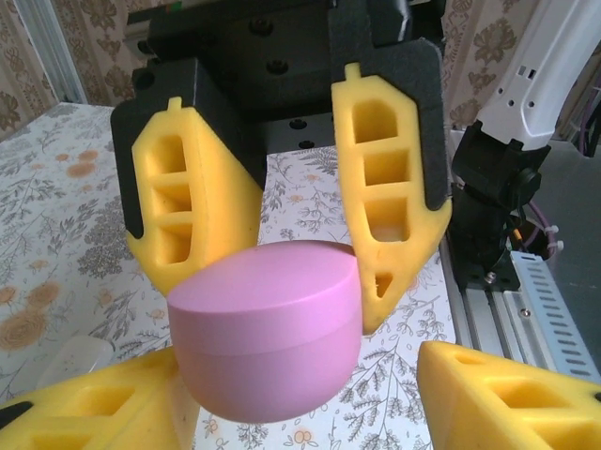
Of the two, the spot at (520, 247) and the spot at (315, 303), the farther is the spot at (520, 247).
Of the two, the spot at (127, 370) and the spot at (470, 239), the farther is the spot at (470, 239).
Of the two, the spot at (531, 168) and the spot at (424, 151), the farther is the spot at (531, 168).
